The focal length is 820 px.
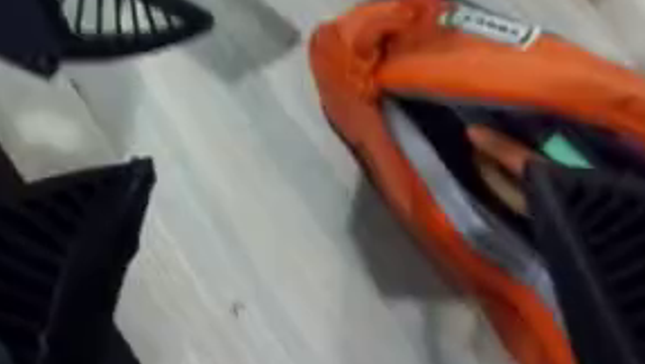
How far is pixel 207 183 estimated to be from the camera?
42.1 cm

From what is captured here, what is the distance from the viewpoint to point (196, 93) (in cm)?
41.8

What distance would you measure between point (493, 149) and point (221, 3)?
0.170 meters

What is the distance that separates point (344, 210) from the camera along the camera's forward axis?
1.293 ft

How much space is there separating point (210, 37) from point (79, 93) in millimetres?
86

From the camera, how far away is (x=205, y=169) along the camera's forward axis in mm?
421

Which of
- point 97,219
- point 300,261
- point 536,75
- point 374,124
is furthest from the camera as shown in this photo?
point 300,261

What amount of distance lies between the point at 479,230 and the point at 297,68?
5.67 inches

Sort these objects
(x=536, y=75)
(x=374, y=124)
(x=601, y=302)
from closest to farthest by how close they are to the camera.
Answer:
(x=601, y=302) < (x=536, y=75) < (x=374, y=124)

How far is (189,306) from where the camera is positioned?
17.03 inches

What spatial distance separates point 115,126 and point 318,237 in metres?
0.128

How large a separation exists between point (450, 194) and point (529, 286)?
0.140ft

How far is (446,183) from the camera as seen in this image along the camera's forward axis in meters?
0.289

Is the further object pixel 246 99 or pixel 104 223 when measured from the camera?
pixel 246 99

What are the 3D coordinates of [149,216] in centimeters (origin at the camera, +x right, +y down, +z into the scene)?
(-9.1, 1.8, 43.6)

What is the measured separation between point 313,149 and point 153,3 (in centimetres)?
12.2

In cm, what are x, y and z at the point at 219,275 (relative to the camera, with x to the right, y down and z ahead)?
(-5.2, 4.7, 42.4)

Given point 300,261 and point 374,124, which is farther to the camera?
point 300,261

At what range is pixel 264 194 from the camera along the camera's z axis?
1.344ft

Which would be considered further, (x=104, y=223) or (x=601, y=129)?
(x=601, y=129)

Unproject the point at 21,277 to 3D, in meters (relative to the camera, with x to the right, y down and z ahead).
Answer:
(-0.053, 0.017, 0.147)

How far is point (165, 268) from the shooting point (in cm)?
43.6

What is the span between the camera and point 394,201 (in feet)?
1.054
